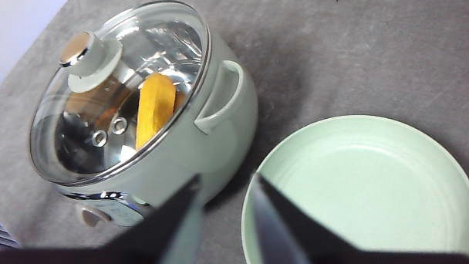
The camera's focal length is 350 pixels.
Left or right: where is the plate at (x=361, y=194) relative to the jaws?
right

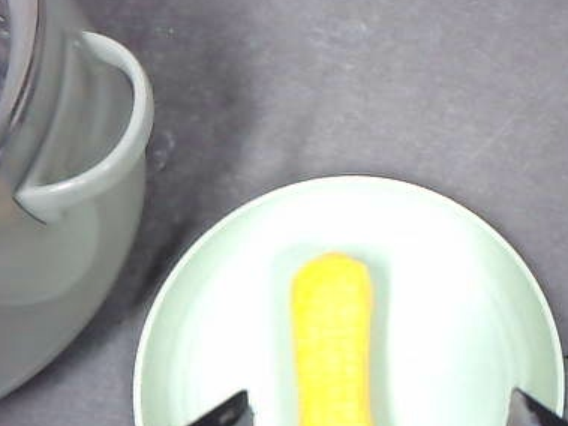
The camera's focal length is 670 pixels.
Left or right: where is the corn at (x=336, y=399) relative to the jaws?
left

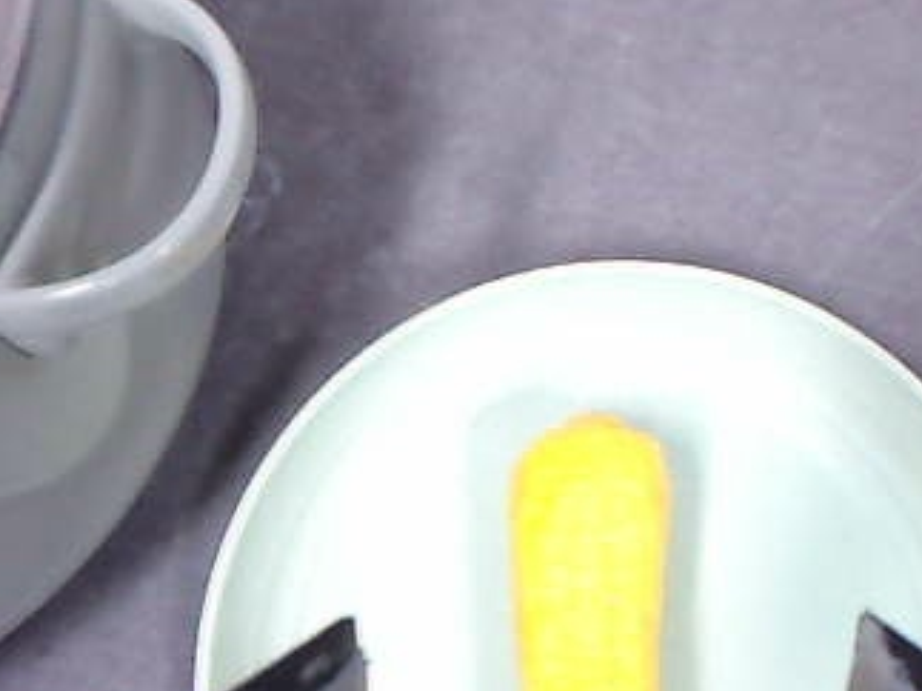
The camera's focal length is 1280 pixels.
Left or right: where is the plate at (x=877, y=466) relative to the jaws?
right

